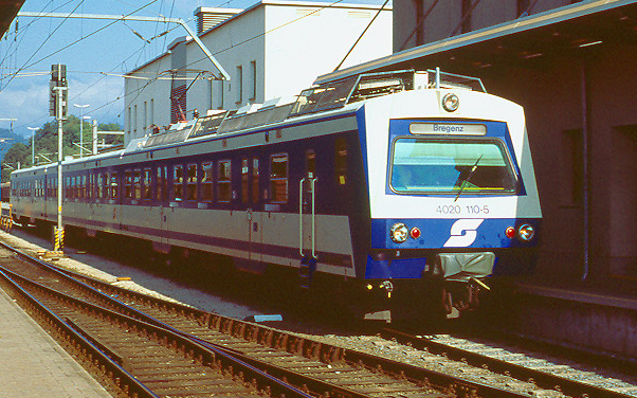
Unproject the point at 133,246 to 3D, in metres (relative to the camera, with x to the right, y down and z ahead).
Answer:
(-4.86, 1.24, 23.85)

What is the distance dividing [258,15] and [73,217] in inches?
427

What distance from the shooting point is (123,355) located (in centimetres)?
1084

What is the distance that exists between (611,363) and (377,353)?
2.73 m

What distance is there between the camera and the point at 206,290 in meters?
18.2

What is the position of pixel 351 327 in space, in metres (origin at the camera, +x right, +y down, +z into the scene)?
(0.48, 1.84, 12.94)

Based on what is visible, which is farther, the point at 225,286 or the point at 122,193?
the point at 122,193

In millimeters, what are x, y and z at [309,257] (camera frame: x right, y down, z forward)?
(-126, 824, 12689)

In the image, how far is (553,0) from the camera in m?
16.8

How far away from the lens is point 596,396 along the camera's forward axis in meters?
8.40

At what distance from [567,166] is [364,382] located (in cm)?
852

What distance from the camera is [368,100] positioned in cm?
1145

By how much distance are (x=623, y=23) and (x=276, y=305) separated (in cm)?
727

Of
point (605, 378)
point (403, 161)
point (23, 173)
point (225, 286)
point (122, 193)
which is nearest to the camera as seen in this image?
point (605, 378)

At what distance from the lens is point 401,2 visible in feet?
73.4

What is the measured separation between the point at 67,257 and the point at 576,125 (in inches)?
671

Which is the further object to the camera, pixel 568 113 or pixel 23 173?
pixel 23 173

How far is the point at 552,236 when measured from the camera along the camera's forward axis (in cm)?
1649

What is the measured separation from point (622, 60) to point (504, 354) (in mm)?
6078

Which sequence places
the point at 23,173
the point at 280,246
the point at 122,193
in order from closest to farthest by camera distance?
1. the point at 280,246
2. the point at 122,193
3. the point at 23,173

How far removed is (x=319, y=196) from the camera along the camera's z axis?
1249 centimetres

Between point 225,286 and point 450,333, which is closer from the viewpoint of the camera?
point 450,333

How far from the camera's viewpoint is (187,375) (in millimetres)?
9604
